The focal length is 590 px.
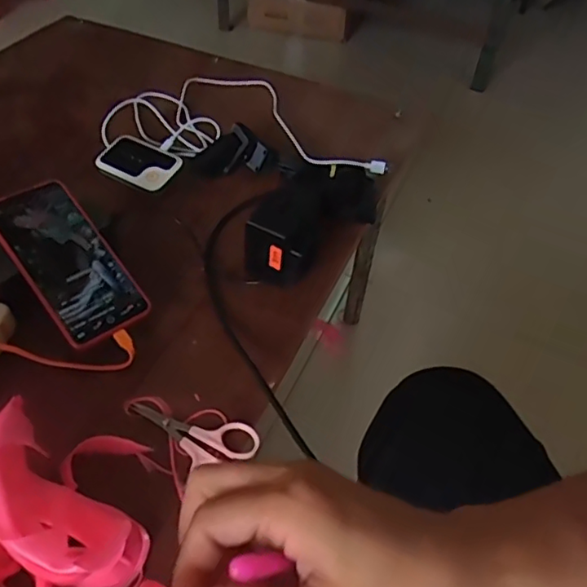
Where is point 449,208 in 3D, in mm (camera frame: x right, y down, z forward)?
(301, -164, 1138)

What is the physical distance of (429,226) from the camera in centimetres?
116.9

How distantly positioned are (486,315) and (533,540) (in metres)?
1.084

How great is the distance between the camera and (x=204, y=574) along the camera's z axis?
0.243 m

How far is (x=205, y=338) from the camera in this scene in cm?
53.4

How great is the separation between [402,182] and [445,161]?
8.6 centimetres

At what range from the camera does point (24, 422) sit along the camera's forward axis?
1.320 ft

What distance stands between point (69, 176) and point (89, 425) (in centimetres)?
31.8

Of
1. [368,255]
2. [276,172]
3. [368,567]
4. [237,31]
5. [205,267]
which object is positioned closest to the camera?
[368,567]

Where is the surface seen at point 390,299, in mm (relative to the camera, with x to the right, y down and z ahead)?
(209, 13, 1279)

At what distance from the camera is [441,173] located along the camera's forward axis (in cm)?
107.3

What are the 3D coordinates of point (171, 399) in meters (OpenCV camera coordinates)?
(-0.103, 0.090, 0.500)

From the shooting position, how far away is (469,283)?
127.7 centimetres

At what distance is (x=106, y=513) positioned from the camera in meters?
0.408

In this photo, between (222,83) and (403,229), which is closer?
(222,83)

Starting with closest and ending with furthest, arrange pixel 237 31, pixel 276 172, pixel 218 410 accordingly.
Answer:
1. pixel 218 410
2. pixel 276 172
3. pixel 237 31

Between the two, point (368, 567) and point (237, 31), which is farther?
point (237, 31)

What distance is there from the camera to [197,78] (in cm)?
81.2

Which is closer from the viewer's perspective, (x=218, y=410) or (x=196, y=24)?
(x=218, y=410)

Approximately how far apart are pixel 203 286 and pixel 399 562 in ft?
1.286

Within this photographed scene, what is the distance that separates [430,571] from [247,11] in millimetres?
1851

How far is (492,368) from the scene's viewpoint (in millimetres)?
1325

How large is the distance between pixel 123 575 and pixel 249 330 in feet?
0.765
